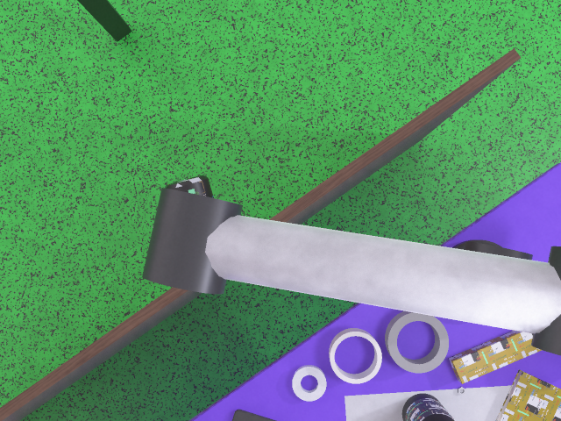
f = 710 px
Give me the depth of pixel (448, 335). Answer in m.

1.30 m

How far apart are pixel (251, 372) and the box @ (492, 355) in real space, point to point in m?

1.11 m

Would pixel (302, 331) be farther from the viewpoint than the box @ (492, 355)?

Yes

